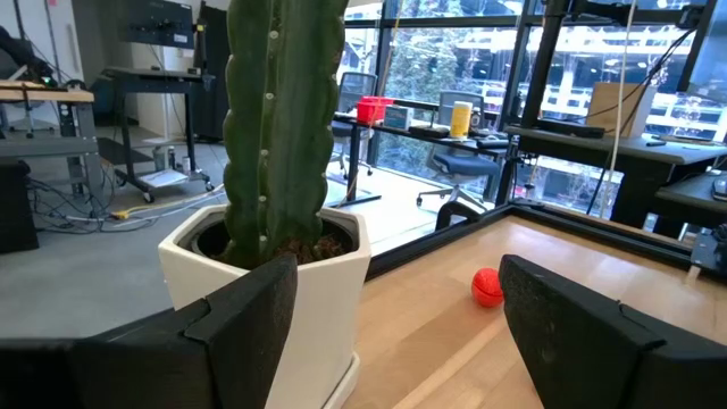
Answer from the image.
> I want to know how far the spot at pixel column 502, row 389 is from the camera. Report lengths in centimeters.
31.6 centimeters
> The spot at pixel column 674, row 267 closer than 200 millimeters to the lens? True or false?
False
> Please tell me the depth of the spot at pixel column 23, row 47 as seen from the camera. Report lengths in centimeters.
220.7 centimeters
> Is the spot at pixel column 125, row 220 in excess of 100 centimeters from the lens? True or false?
True
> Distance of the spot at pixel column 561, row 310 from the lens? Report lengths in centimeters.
7.7 centimeters
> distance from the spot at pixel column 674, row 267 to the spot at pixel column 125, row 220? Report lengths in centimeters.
286.5 centimeters
